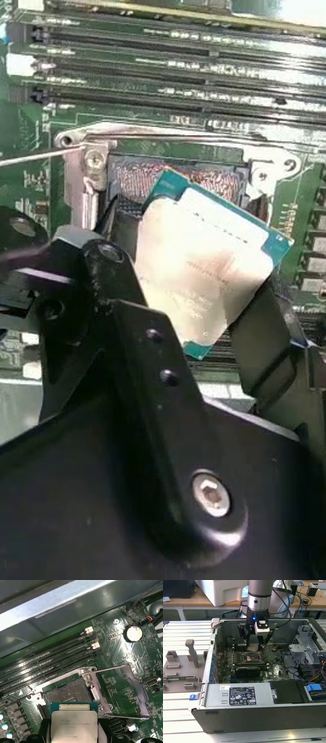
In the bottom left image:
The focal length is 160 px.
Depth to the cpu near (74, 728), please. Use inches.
5.9in

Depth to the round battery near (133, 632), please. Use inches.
8.2in

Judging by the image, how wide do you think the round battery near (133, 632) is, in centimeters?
2.3cm

